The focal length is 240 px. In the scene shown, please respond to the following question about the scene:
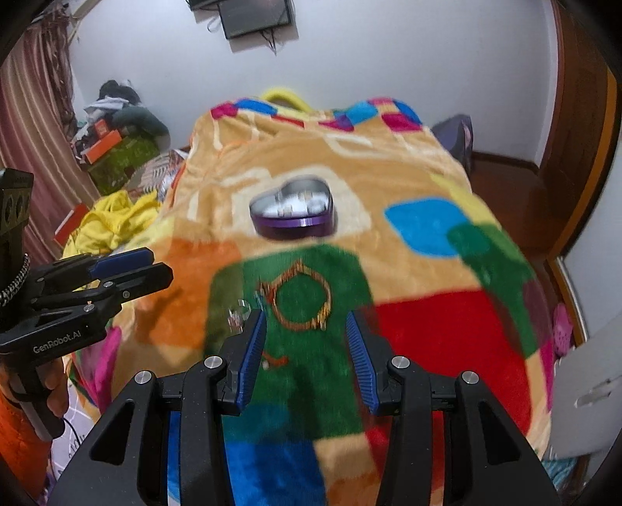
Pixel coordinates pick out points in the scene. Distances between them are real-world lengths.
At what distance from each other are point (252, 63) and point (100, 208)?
1213mm

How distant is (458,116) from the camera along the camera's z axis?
40.12 inches

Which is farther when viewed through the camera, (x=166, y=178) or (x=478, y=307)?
(x=166, y=178)

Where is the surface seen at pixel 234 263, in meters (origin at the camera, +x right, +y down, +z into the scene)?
(-0.074, 0.007, 0.256)

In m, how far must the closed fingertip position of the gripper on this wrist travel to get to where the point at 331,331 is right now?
0.060

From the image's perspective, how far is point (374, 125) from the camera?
635 mm

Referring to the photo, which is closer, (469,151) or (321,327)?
(321,327)

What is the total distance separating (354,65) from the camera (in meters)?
1.051

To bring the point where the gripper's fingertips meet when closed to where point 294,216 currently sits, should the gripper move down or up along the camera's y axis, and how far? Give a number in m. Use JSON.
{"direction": "up", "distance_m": 0.079}

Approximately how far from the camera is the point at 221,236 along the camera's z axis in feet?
0.947

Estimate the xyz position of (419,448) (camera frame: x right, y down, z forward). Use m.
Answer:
(0.029, 0.047, 0.040)

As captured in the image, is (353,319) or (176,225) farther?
(176,225)

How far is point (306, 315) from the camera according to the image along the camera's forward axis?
0.195 metres

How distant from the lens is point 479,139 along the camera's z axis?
122.5cm

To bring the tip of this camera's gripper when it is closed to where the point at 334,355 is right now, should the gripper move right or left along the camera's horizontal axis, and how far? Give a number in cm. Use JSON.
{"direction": "right", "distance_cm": 2.2}

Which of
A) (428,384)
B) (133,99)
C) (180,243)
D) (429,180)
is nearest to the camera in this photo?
(428,384)

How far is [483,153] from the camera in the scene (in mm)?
1301

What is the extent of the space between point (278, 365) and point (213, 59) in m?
1.688

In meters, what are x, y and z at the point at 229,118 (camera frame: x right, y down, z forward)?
(-0.218, -0.414, 0.608)

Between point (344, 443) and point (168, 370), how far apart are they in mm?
150

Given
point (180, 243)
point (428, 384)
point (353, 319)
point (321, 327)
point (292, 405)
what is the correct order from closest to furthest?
point (428, 384)
point (353, 319)
point (292, 405)
point (321, 327)
point (180, 243)

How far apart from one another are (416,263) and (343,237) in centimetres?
8.3

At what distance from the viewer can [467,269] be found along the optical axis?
18.8 cm

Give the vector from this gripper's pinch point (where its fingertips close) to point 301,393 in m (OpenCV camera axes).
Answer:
(-0.002, 0.059, 0.021)

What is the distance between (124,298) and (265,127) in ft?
2.013

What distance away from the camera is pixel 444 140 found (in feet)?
3.614

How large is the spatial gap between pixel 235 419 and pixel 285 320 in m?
0.091
